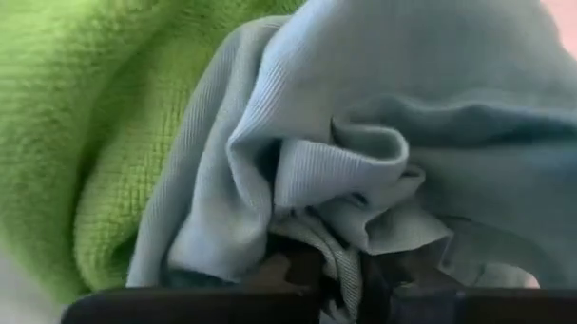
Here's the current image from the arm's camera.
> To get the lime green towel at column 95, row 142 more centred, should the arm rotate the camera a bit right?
No.
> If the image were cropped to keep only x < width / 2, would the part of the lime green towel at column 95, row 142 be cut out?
No.
